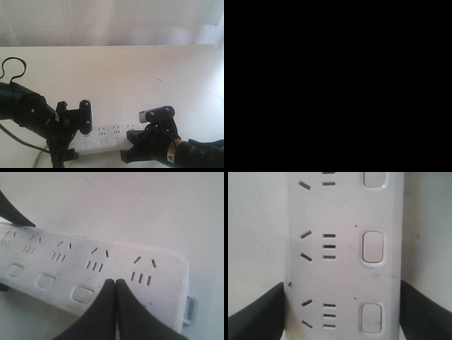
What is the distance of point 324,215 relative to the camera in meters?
0.096

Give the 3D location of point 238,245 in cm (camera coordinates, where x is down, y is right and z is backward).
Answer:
(-0.2, -8.6, -14.9)

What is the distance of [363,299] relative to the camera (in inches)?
3.81

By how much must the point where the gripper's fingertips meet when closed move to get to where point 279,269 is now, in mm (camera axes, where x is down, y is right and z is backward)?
(-14, -52, -24)

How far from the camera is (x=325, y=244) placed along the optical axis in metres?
0.098

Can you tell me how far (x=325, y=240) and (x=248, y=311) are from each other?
51 mm

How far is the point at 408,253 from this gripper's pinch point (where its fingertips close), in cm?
5.5

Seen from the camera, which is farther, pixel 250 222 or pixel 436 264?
pixel 250 222

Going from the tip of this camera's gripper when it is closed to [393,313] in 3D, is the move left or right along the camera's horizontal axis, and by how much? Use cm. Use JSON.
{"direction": "right", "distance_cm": 2.8}

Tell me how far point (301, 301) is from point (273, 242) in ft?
0.203

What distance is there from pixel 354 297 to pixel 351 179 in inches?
2.54

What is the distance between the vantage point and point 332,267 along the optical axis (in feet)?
0.322

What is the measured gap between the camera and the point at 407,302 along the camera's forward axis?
0.333 feet

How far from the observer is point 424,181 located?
0.116 m

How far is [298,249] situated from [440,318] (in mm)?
78

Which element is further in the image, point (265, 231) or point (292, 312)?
point (265, 231)

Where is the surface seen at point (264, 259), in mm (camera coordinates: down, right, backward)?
(10, -63, -146)

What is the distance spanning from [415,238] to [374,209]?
49mm

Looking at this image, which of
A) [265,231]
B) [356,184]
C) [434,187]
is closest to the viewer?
[356,184]

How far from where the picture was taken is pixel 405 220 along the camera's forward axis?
121 millimetres

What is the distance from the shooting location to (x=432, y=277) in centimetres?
12.2

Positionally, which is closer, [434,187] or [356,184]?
[356,184]

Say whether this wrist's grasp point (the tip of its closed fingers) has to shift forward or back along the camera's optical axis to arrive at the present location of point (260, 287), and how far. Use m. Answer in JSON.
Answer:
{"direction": "forward", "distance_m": 0.030}

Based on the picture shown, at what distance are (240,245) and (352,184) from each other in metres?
0.112

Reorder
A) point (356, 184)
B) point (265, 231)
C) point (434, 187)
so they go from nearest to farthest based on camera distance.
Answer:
1. point (356, 184)
2. point (434, 187)
3. point (265, 231)

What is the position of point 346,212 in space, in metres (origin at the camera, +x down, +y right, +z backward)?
(-0.020, 0.004, -0.094)

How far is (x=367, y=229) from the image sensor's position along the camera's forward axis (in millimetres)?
93
